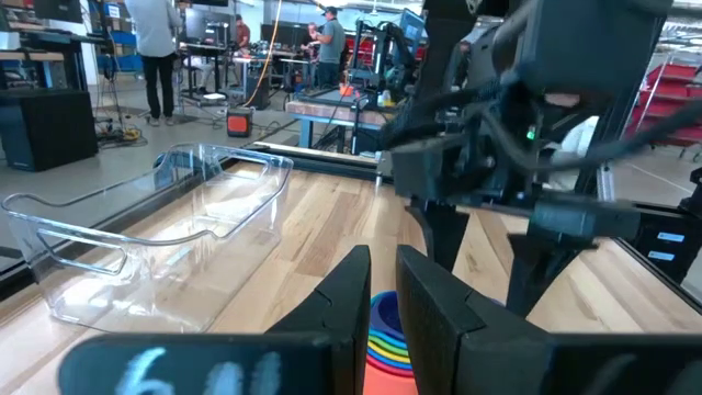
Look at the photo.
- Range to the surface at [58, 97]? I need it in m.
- 2.63 meters.
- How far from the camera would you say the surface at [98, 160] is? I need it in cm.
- 291 centimeters.
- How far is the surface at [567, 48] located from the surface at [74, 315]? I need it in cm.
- 42 centimeters.
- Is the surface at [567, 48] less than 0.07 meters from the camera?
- Nope.
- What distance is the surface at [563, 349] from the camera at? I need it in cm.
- 4 centimeters.
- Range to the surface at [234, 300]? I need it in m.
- 0.36 meters.
